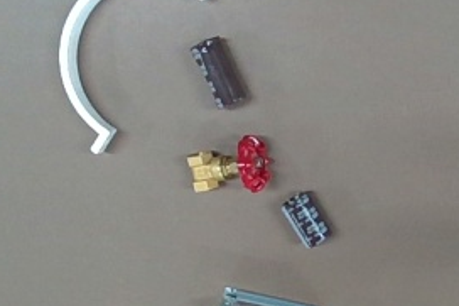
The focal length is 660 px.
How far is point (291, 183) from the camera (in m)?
0.628
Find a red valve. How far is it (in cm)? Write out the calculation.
Pixel: (255, 164)
Edges: (253, 136), (253, 191)
Apparent span = 191 - 136 = 55 px
Real span ≈ 5.0 cm
Distance from the camera = focal length · real span / apparent span = 660 · 5.0 / 55 = 60.0 cm
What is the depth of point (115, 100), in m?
0.620
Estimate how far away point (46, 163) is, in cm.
63.1
